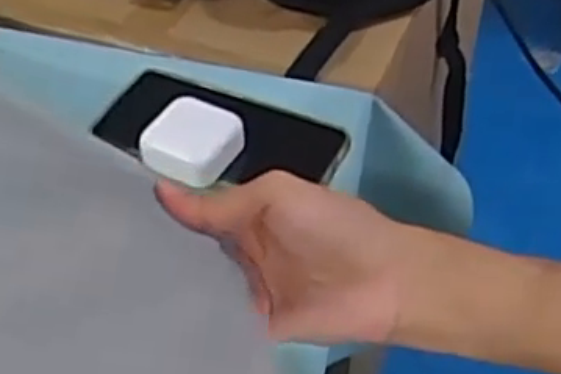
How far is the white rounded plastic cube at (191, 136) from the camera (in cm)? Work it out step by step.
Edges: (148, 124), (235, 158)
Real size ≈ 6.0 cm
Size in the image = √((235 − 148)² + (158 − 124)²) = 93 px
Focal length ≈ 910 px
Depth = focal length × real size ÷ size in the image = 910 × 6.0 ÷ 93 = 58.7 cm
